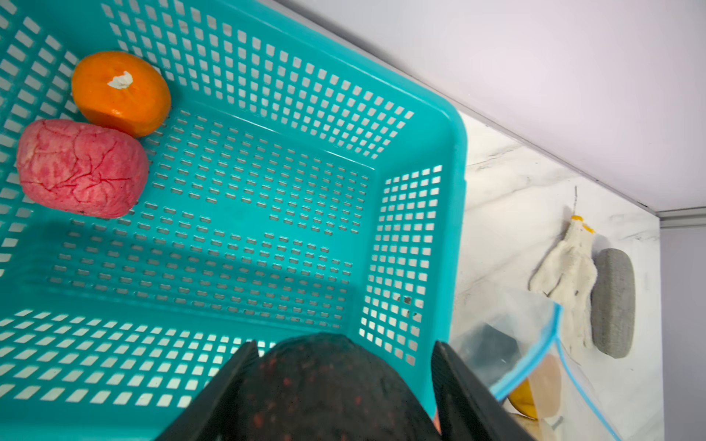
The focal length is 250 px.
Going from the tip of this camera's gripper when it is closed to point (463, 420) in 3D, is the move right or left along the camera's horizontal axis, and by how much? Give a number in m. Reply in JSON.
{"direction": "right", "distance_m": 0.035}

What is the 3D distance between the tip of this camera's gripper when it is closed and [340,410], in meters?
0.035

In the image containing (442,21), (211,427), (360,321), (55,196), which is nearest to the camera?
(211,427)

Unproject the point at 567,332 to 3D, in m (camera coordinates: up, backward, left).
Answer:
(-0.167, -0.386, -0.345)

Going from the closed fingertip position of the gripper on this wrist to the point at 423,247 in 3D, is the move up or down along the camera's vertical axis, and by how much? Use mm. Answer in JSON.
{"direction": "up", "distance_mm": 26}

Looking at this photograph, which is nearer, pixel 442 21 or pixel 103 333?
pixel 103 333

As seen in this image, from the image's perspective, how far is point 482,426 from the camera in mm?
61

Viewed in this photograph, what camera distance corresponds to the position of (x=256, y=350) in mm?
92

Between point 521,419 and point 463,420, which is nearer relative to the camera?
point 463,420

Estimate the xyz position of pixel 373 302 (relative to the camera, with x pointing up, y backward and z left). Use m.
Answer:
(-0.083, -0.258, -0.028)

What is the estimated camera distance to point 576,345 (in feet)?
1.282

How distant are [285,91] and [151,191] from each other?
0.150m

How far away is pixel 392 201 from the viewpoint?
0.902 feet

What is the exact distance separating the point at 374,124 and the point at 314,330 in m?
0.207

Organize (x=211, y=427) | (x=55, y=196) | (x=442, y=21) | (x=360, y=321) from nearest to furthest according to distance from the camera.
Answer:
(x=211, y=427) < (x=55, y=196) < (x=360, y=321) < (x=442, y=21)

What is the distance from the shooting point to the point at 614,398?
414mm

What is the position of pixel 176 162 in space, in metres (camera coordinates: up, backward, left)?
(0.049, -0.238, 0.163)

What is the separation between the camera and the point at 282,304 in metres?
0.254

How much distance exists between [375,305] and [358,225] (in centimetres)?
8.6

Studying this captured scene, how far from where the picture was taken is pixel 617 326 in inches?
15.17

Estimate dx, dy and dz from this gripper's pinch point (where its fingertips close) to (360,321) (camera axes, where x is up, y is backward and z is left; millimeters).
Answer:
(-53, -171, -15)

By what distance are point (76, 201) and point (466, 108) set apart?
0.460m

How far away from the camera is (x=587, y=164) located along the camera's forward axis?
1.510ft

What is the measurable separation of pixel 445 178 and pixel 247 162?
19.6 centimetres

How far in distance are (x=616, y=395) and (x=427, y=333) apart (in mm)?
493

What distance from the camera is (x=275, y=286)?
25.5cm

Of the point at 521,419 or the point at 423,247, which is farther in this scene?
the point at 521,419
